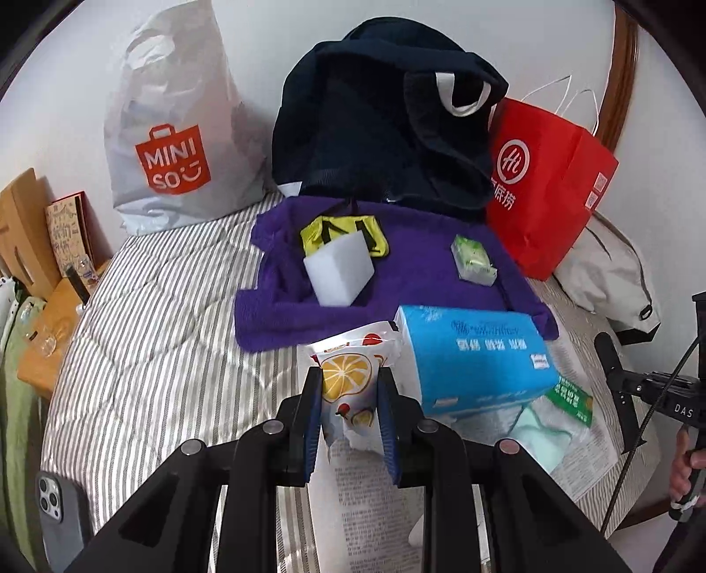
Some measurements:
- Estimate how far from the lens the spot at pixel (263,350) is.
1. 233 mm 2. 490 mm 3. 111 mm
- 1.
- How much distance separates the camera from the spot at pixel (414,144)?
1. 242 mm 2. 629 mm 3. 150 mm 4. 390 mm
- 4.
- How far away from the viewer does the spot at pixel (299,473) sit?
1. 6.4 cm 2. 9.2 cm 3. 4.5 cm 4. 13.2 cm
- 1.
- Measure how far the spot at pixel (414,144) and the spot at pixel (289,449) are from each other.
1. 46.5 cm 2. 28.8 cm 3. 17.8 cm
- 1.
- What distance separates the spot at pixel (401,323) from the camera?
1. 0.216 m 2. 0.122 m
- 1.
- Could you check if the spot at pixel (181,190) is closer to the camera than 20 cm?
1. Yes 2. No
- 2.
